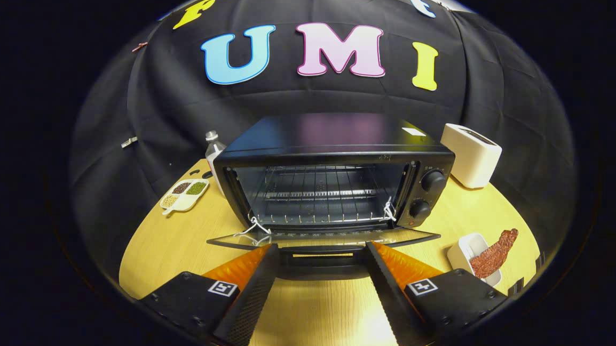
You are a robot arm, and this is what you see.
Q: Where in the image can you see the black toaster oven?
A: [330, 183]
